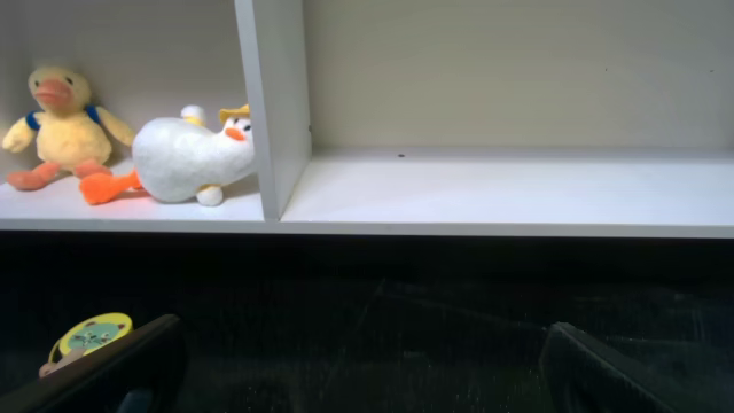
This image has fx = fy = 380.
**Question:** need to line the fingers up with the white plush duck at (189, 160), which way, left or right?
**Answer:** left

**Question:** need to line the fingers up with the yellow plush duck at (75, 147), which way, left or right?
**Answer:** left

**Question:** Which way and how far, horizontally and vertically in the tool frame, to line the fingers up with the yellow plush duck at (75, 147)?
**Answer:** left 0.312m, down 0.054m

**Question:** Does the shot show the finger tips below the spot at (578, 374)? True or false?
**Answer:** false

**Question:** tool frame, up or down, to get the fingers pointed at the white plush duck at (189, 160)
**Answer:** down

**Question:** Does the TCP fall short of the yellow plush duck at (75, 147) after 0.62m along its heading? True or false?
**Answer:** false

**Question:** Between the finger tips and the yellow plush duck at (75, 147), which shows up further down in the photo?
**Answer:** the finger tips

